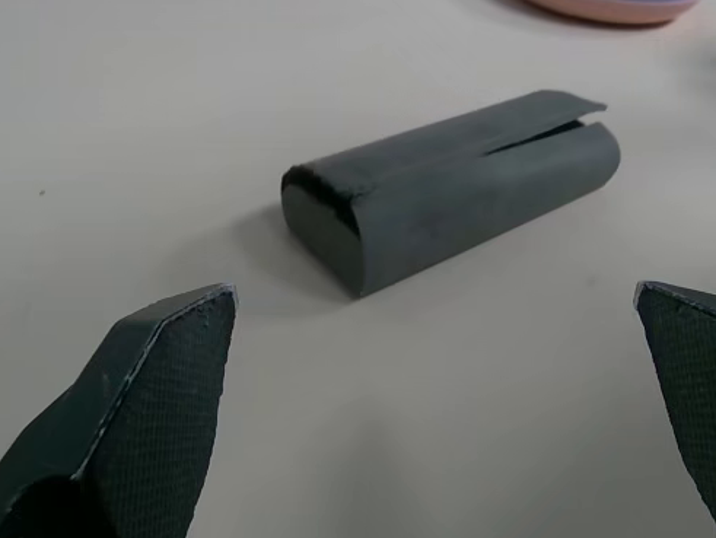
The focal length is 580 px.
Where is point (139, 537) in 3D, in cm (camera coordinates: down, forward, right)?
(3.0, 6.5, -2.4)

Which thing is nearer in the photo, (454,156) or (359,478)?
(359,478)

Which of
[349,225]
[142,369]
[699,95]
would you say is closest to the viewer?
[142,369]

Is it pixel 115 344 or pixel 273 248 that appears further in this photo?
pixel 273 248

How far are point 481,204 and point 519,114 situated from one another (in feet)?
0.204

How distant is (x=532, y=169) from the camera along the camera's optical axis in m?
0.239

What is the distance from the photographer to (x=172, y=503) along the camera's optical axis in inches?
2.89

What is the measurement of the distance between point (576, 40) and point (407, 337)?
32.6 cm

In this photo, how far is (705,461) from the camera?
7.9 cm

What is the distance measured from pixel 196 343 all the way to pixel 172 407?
12 mm

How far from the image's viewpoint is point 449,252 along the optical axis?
224 millimetres

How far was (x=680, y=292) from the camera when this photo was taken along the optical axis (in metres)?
0.088

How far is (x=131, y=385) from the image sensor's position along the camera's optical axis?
0.065 metres

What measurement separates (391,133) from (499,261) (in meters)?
0.105

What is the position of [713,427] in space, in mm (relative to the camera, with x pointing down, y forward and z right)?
(22, 77, 49)

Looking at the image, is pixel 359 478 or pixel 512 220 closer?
pixel 359 478

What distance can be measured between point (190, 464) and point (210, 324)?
2.1 cm

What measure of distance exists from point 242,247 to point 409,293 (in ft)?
0.222

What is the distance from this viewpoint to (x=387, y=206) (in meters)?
0.203

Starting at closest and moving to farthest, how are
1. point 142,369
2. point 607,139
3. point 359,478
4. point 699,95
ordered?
point 142,369 → point 359,478 → point 607,139 → point 699,95

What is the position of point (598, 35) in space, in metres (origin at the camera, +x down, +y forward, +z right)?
(-0.179, 0.424, 0.184)

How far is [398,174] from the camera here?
21.2 cm

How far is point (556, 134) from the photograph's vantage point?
10.14 inches
